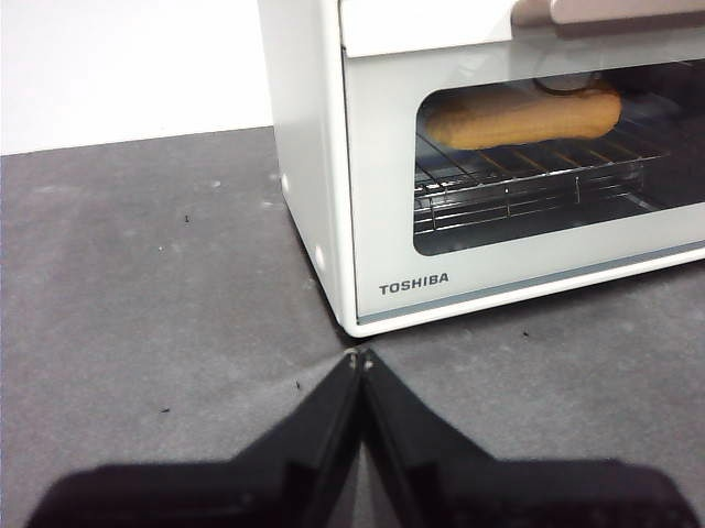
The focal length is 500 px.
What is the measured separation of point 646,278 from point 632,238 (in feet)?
0.236

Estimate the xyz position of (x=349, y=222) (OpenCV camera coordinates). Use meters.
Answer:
(-0.005, -0.020, 0.240)

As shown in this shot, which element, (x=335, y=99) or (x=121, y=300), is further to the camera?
(x=121, y=300)

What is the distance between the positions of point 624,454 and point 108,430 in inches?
10.11

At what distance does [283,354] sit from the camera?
306 millimetres

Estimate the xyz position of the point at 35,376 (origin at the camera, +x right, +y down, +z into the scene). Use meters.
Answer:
(-0.192, 0.066, 0.296)

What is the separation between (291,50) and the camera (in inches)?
10.17

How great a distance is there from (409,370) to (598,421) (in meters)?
0.100

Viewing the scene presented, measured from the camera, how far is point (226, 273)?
0.387m

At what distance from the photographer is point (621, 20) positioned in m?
0.200

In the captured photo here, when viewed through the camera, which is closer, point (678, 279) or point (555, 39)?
point (555, 39)

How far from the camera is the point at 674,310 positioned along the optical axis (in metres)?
0.326

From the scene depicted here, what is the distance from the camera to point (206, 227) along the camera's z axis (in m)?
0.455

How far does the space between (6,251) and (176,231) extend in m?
0.141

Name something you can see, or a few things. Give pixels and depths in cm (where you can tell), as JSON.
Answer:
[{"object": "cream-white boxy Toshiba toaster oven", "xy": [321, 165], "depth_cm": 23.9}, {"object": "wire rack", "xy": [518, 182]}, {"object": "flat dark grey matte table", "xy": [144, 309], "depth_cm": 35.1}]

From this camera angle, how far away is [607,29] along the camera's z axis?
0.205 m

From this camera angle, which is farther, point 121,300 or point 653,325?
point 121,300

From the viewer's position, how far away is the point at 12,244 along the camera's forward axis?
0.438 meters
